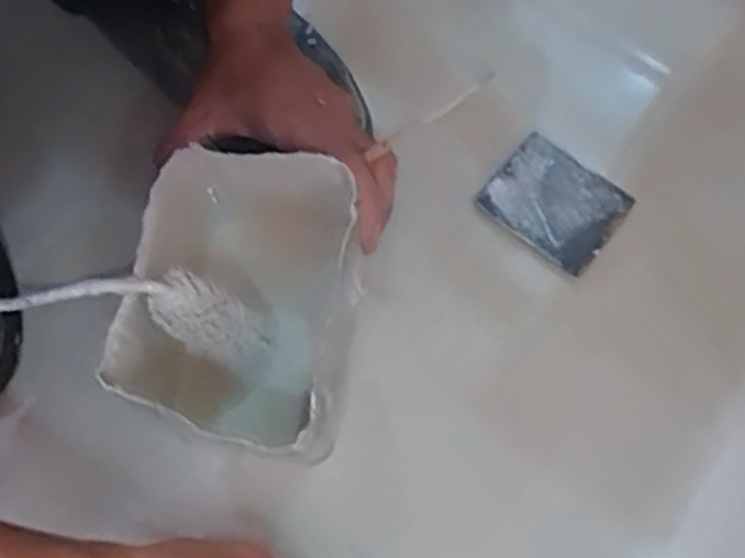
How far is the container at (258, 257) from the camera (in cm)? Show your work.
Edge pixels: (298, 152), (224, 441)
True size: about 18.0 cm
Size in the image = sqrt((298 - 224)^2 + (441 - 152)^2) = 298 px
Focal length: about 800 px
Distance from the camera = focal length * true size / size in the image = 800 * 18.0 / 298 = 48.3 cm
